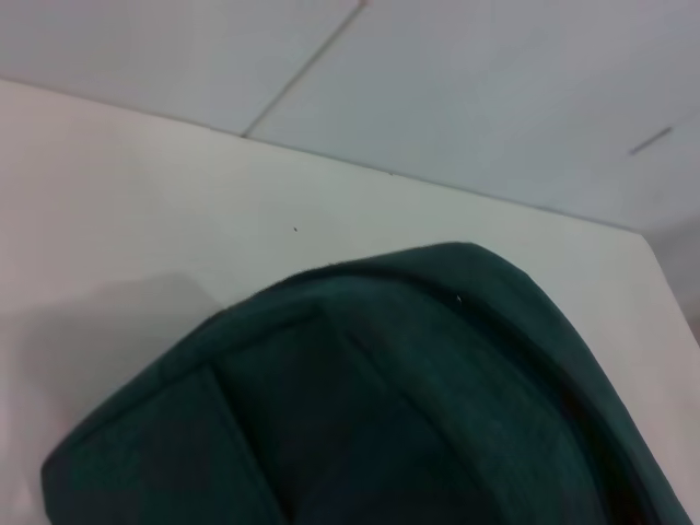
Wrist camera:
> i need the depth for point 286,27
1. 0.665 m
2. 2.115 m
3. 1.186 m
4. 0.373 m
4
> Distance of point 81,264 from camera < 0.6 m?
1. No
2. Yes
2
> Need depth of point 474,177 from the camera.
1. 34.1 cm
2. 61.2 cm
2
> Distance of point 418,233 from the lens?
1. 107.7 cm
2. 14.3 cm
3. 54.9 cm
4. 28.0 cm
3
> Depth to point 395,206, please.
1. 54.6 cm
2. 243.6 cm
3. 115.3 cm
1
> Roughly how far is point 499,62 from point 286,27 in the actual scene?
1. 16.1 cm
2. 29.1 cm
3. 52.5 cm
1
